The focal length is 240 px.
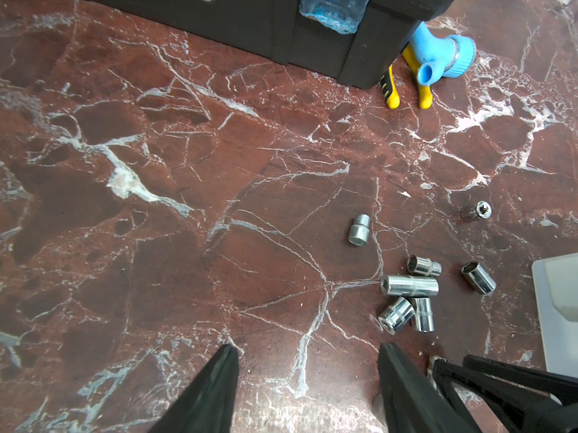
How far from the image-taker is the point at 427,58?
236 millimetres

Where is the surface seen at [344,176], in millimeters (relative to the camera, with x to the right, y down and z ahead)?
(54, -36, 232)

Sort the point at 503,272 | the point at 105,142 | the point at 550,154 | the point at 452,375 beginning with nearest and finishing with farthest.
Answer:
1. the point at 452,375
2. the point at 105,142
3. the point at 503,272
4. the point at 550,154

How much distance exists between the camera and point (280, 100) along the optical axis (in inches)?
9.48

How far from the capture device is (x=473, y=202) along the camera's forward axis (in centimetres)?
24.7

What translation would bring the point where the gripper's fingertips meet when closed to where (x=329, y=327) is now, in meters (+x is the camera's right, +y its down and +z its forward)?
(0.027, 0.036, 0.104)

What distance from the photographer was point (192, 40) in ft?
0.794

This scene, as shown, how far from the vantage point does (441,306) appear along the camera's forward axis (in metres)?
0.216

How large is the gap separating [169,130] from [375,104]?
0.205 m

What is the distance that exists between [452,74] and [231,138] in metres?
0.254

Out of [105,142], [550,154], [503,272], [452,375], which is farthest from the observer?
[550,154]

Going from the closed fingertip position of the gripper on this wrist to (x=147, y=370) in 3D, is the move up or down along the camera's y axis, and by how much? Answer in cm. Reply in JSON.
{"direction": "down", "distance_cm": 5.1}

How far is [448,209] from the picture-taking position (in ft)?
0.789

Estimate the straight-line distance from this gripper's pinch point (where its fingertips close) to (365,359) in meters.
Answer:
0.132

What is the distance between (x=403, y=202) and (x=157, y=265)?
0.735 ft

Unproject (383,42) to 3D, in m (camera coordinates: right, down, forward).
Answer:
(0.079, -0.137, 0.197)

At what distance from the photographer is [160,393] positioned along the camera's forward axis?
175 millimetres

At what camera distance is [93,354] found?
0.176 meters

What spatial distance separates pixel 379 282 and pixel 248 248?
0.119 m

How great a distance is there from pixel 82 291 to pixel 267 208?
14.3cm

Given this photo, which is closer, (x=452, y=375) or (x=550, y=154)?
(x=452, y=375)

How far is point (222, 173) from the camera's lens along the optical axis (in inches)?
8.53

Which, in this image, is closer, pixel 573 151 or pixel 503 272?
pixel 503 272

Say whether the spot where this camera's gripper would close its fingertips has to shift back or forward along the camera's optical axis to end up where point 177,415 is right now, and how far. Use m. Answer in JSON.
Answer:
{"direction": "back", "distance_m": 0.032}

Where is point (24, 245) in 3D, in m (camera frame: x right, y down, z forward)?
(-0.185, 0.019, 0.186)

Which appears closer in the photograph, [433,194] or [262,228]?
[262,228]

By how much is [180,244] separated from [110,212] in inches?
2.24
